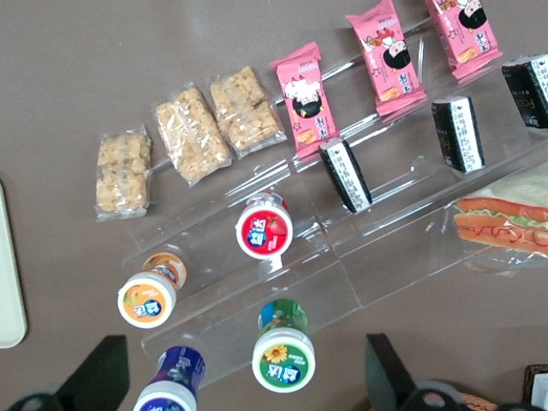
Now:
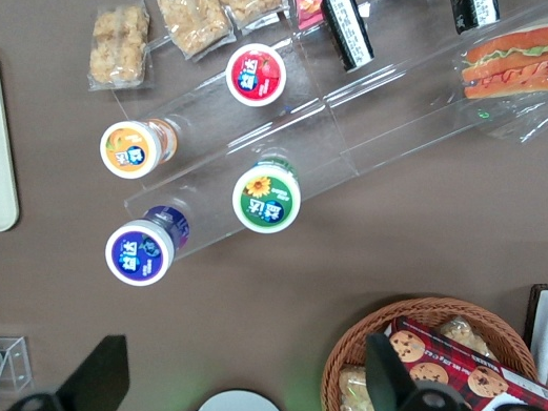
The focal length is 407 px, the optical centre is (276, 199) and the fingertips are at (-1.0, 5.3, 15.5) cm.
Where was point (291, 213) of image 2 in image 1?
[308, 374]
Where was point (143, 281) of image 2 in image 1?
out of view
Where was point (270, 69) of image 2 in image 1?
[278, 227]
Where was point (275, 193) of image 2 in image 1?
[292, 358]
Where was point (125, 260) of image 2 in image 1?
out of view
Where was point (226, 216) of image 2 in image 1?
[240, 350]
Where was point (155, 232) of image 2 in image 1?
[179, 396]
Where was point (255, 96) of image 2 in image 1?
[264, 251]
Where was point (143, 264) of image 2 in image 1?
out of view
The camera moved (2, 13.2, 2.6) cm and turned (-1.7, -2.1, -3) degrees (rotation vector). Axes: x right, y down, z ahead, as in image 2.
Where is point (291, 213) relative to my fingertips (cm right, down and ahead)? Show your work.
In image 1: (308, 374)
Lens distortion: small
Corrected for the turn = (308, 374) rotated by (1.7, 2.1, 3) degrees = (314, 362)
Parallax in y = 362 - 213 = 149 px
Pixels from centre = 362 - 199 = 163 px
Depth = (focal length · move down - pixels from centre · move ahead) / parallax = (407 · 13.2 - 163 · 2.6) / 149 = (5372.4 - 423.8) / 149 = 4948.6 / 149 = 33.2 cm
Right of the camera = (x - centre x) · depth / focal length = (291 - 276) · 33.2 / 407 = 1.2 cm
Down from the camera = (y - centre y) · depth / focal length = (213 - 199) · 33.2 / 407 = 1.1 cm
Offset = (right, down, depth) - fingertips = (1.2, 1.1, 33.2) - (-1.0, 5.3, 15.5) = (2.2, -4.2, 17.7) cm
If I closed now, would that point be between the fingertips? no
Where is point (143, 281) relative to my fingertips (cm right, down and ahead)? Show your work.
In image 1: out of view, so can't triangulate
Depth ≈ 34.6 cm
Right of the camera = (x - centre x) · depth / focal length = (143 - 276) · 34.6 / 407 = -11.3 cm
Down from the camera = (y - centre y) · depth / focal length = (281 - 199) · 34.6 / 407 = 7.0 cm
Offset = (right, down, depth) - fingertips = (-11.3, 7.0, 34.6) - (-1.0, 5.3, 15.5) = (-10.3, 1.7, 19.1) cm
If I closed now, would that point be between the fingertips? no
